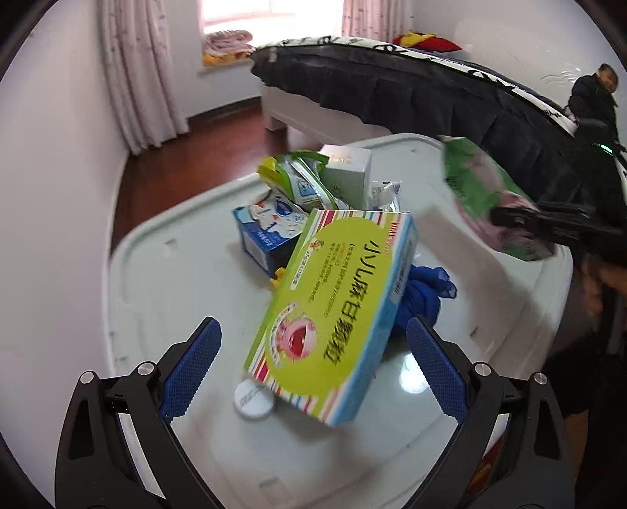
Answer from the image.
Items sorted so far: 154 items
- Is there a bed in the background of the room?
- Yes, there is a bed in the background.
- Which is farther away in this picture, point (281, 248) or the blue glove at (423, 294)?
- Point (281, 248).
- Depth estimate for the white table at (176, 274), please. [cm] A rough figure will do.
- Approx. 24 cm.
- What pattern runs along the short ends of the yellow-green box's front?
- Multicoloured stripes
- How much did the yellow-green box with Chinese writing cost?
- Can't tell from the photo
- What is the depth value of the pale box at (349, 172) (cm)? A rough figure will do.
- Approx. 25 cm.
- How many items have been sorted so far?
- So far, 154 items have been sorted.
